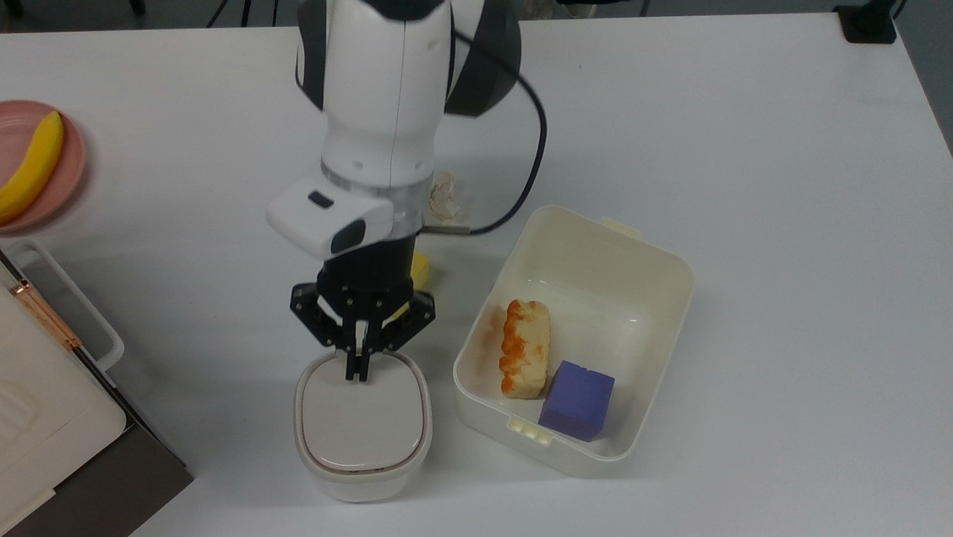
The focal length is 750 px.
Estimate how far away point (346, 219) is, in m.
0.54
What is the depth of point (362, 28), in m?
0.48
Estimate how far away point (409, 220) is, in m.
0.57
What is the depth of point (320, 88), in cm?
55.9
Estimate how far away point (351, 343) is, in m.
0.68
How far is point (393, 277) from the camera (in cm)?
61.3
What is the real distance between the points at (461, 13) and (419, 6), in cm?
10.6
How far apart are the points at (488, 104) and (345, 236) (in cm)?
17.5
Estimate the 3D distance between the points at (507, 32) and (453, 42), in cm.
4.5
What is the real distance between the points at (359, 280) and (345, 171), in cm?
9.9
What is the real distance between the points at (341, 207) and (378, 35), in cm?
12.4
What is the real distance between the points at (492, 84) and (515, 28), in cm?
4.7
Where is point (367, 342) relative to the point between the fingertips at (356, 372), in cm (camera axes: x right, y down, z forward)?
1.3, -3.1, -4.1
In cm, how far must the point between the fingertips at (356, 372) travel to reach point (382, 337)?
5.6
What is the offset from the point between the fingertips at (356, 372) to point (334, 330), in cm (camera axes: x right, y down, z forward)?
-1.8, -4.2, -3.7
